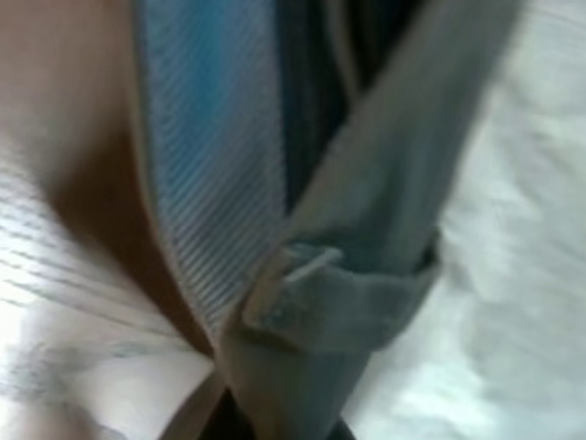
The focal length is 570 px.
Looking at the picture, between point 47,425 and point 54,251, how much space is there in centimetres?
8.8

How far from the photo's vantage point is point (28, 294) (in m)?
0.246

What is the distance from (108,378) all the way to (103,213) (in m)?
0.083

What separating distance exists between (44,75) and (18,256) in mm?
78

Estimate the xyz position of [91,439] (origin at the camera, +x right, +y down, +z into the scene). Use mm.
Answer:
(-100, 108, 276)

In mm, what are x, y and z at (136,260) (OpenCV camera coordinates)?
(-72, 18, 258)

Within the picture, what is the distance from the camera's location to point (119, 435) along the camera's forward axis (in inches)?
11.07

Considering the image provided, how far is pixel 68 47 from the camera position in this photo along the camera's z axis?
22.4 cm

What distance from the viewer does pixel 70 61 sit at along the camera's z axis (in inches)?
8.87

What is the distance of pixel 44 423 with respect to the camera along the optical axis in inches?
10.46

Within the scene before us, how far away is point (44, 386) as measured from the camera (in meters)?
0.260

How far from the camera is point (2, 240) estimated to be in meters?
0.236

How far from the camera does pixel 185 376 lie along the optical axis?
0.284 metres

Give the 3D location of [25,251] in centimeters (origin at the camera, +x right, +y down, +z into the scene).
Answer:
(-11.6, 1.4, 24.1)

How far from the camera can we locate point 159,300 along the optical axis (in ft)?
0.879
